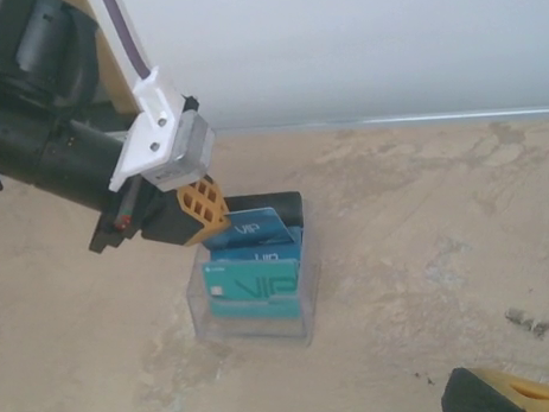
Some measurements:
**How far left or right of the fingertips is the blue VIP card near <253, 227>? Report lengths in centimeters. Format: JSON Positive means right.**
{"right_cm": 3.3}

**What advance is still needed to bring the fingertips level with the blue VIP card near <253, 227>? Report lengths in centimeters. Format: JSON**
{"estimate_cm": 28.2}

